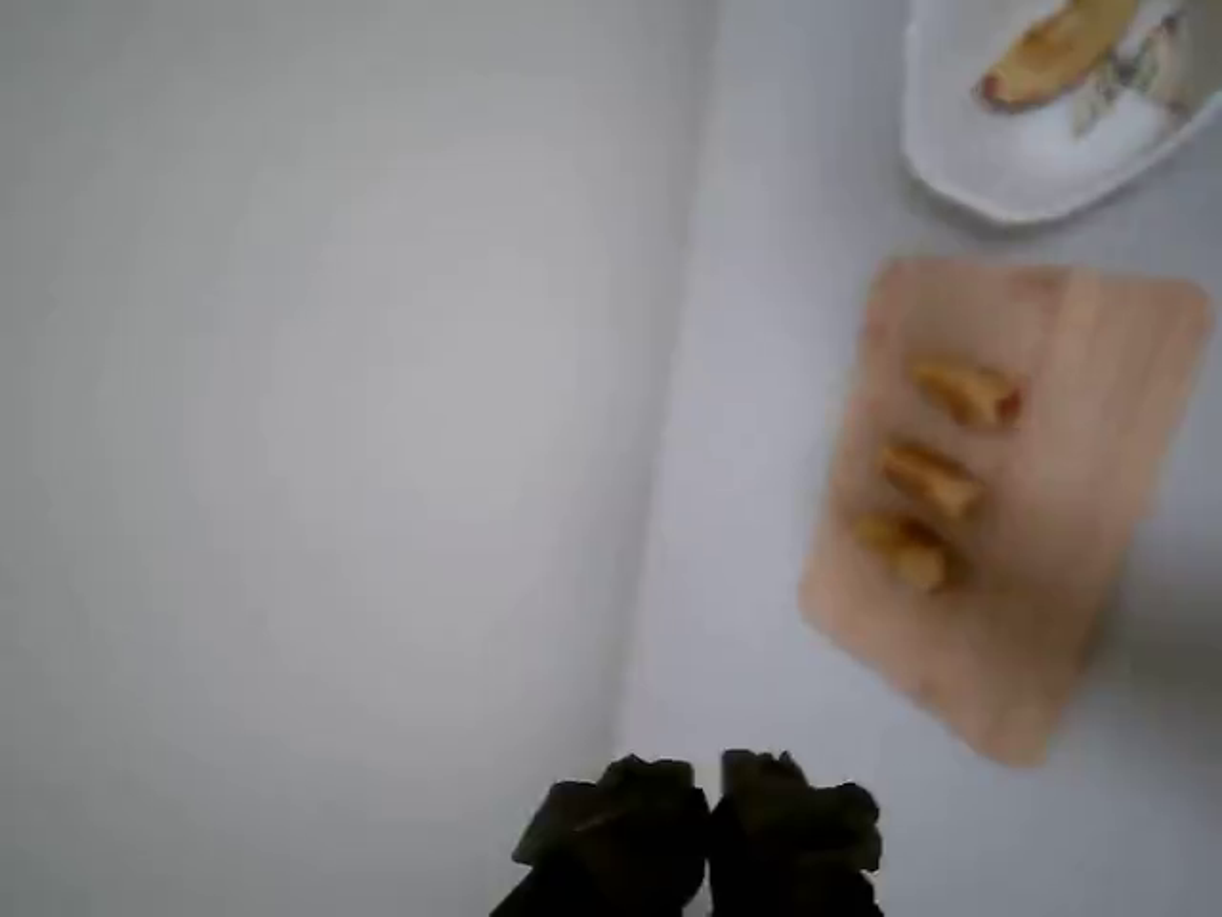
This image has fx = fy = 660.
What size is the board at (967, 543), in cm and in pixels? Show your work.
Real size ≈ 21.4 cm
Edge pixels: (918, 704), (1054, 266)
Size in pixels = √((1054 − 918)² + (704 − 266)²) = 459 px
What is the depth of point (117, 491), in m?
0.439
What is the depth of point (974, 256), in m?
0.291
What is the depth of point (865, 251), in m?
0.340
